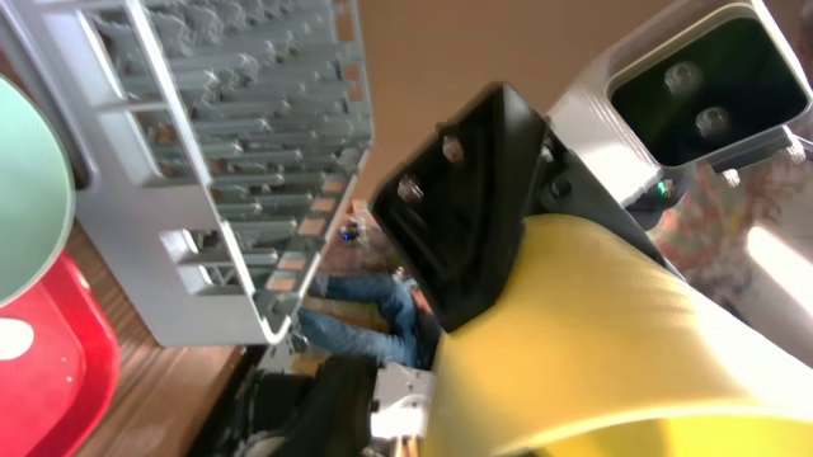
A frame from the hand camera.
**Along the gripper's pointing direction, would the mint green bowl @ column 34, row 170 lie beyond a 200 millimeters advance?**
No

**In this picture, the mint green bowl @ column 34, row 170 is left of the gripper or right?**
Left

